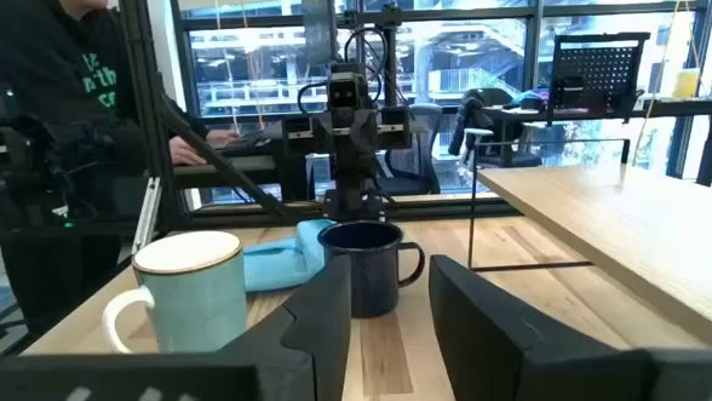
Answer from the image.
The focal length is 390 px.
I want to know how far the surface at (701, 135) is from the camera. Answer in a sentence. I'd say 2.75 m.
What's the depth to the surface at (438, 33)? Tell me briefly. Approximately 3.13 m.
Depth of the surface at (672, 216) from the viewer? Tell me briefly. Depth: 0.31 m.
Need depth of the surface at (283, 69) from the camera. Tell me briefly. Looks like 3.19 m.
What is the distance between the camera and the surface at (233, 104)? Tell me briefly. Maybe 3.29 m.
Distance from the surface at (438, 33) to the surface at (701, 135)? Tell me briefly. Approximately 2.03 m.
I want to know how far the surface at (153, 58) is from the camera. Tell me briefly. Depth: 0.72 m.
